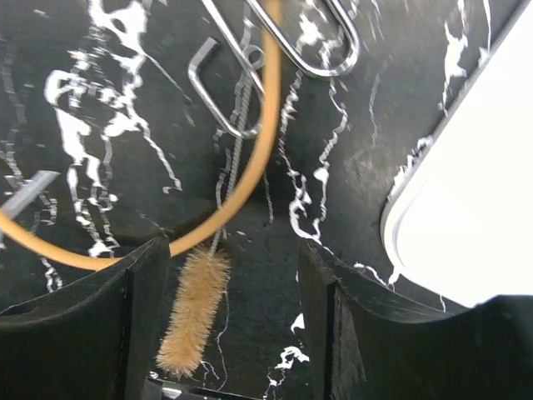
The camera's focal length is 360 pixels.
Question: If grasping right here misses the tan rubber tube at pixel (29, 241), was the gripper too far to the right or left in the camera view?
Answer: Right

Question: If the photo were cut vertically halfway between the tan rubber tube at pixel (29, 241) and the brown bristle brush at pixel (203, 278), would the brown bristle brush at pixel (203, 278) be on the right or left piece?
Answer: Right

